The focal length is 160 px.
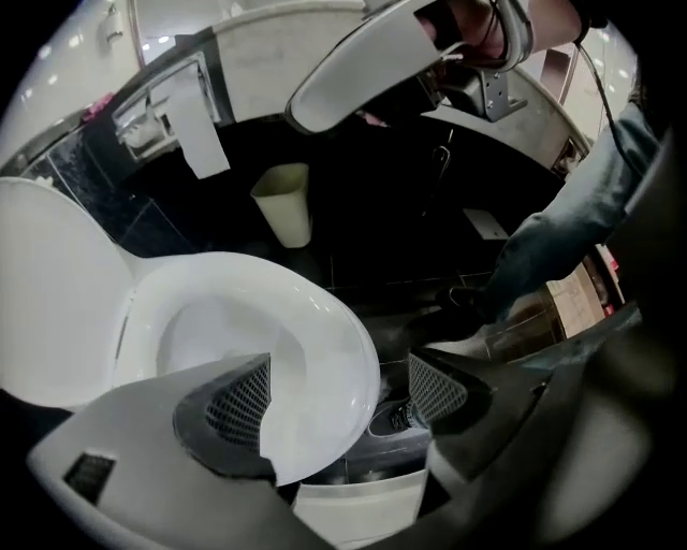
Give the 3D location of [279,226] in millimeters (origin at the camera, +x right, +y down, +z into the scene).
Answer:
(-252, -192, 629)

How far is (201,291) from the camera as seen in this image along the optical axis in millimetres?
238

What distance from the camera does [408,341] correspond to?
0.520 m

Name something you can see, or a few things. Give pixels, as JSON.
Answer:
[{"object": "white oval plastic toilet seat", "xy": [334, 334]}]

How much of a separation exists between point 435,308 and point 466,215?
0.662 m

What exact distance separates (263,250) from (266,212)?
288 millimetres

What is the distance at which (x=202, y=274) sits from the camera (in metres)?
0.237

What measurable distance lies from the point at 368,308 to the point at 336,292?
142mm

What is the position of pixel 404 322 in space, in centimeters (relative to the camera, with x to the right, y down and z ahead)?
(22.8, 18.1, 55.5)

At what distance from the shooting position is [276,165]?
2.082 ft

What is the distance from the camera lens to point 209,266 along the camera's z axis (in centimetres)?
23.8

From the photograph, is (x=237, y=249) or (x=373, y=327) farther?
(x=237, y=249)

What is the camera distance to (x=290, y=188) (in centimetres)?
71.2

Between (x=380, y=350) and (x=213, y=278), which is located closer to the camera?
(x=213, y=278)

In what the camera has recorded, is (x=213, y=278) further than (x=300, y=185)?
No

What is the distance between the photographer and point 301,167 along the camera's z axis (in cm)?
64.4

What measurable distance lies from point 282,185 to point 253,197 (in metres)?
0.235

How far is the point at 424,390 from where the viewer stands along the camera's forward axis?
0.230 ft
